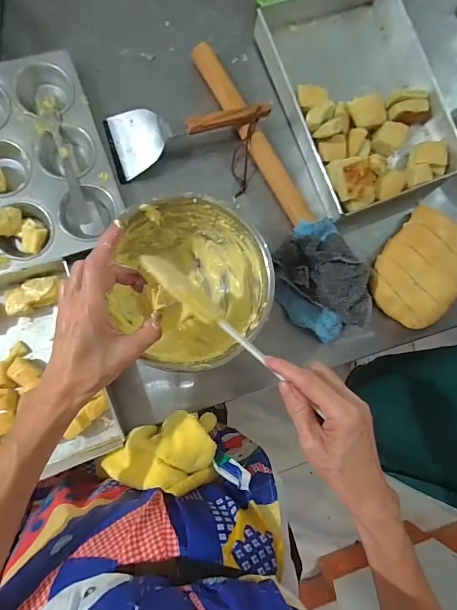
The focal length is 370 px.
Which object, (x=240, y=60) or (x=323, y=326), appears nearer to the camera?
(x=323, y=326)

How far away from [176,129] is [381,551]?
1.801 ft

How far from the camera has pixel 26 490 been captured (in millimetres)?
279

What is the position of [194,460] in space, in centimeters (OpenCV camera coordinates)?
(-3.6, 16.7, 38.8)

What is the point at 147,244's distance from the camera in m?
0.472

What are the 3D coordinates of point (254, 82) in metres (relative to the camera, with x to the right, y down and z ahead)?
(0.037, -0.323, 0.569)

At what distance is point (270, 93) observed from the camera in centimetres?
56.4

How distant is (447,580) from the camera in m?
1.035

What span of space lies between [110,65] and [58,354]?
0.448 metres

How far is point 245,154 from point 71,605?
521 mm

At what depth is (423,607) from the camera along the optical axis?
10.49 inches

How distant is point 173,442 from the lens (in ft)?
1.259

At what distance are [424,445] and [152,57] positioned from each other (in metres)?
0.713

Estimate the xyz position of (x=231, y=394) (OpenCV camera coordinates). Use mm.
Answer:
(4, 124, 503)

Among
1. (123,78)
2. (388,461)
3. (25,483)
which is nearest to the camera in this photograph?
(25,483)

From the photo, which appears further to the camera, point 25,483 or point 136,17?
point 136,17

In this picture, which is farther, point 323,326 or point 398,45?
point 398,45

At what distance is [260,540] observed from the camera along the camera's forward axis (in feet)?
1.081

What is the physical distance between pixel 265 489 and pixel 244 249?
280 millimetres

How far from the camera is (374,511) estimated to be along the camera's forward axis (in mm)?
275

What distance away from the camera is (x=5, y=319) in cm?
48.0

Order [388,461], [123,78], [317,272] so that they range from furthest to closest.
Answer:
[388,461] > [123,78] > [317,272]
